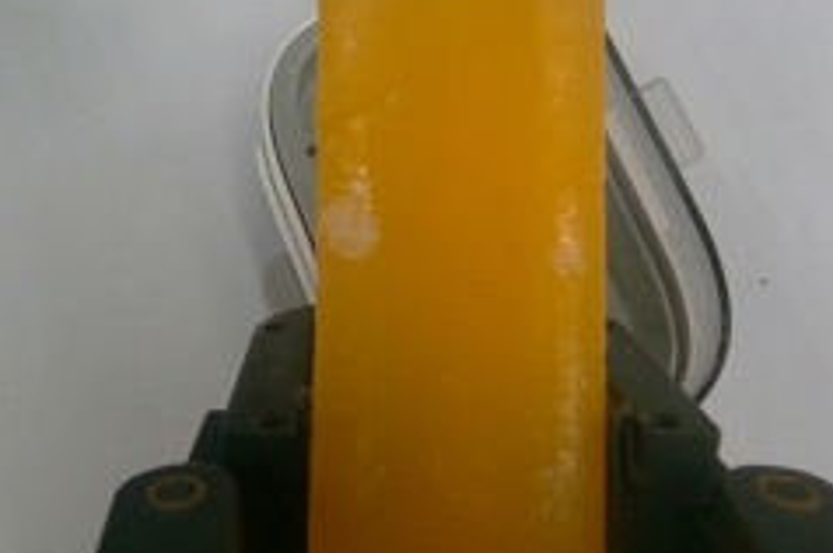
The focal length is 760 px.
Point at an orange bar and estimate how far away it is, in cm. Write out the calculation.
Pixel: (456, 488)
Edge pixels: (316, 339), (603, 339)
Apparent size = 603 − 316 = 287 px
Real size ≈ 2.9 cm
Depth = focal length × real size / apparent size = 760 × 2.9 / 287 = 7.7 cm
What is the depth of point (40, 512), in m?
0.21
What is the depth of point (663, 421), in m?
0.08
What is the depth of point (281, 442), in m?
0.08
